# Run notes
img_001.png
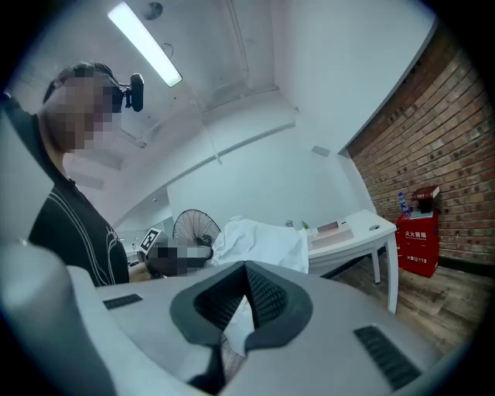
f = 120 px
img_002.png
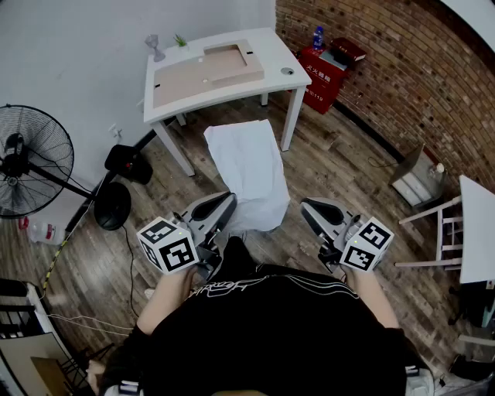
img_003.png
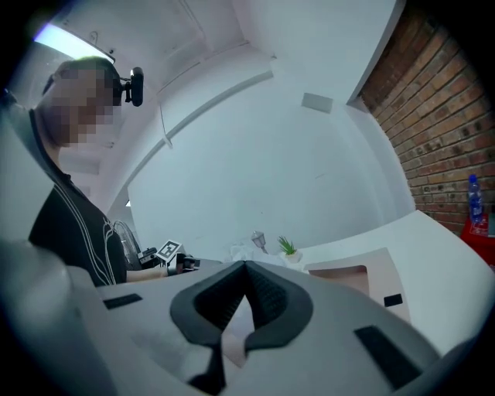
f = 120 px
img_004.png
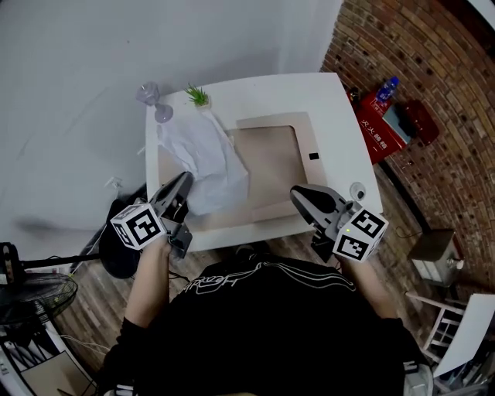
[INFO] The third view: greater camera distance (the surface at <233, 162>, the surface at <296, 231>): the surface at <233, 162>
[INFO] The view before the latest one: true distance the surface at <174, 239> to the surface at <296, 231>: 104 cm
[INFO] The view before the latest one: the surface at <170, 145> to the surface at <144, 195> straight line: 65 cm
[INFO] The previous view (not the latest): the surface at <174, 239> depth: 95 cm
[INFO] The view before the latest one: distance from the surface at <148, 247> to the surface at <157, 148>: 111 cm
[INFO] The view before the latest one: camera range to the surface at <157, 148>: 102 cm
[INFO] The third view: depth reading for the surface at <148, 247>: 105 cm
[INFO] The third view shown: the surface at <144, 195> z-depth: 108 cm
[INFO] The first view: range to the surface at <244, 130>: 152 cm
